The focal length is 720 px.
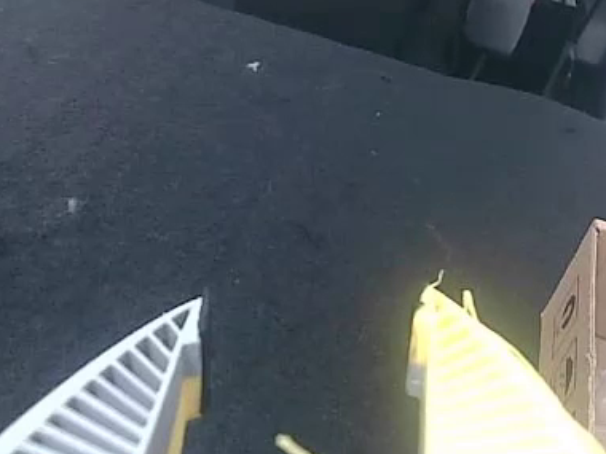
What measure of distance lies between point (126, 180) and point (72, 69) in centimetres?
9.9

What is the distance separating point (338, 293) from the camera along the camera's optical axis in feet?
0.99

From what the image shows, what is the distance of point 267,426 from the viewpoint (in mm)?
251

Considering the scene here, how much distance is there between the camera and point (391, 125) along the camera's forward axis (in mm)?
401

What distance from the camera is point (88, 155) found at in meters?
0.34

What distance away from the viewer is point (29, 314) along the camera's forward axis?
267 millimetres

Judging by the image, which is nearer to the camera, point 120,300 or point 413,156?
point 120,300

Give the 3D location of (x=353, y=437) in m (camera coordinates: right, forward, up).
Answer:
(0.017, 0.254, -0.072)

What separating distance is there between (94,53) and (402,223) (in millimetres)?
202

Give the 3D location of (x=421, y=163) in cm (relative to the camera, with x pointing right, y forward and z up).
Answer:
(6.2, 37.8, 3.3)

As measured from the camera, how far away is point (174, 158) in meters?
0.35

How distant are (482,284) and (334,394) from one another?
9.3cm

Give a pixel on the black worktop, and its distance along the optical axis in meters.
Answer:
(34,128), 0.347 meters

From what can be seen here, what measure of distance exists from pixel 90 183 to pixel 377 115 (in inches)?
6.52

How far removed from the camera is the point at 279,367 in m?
0.27

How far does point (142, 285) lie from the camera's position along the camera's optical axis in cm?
28.6

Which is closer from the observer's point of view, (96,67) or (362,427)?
(362,427)
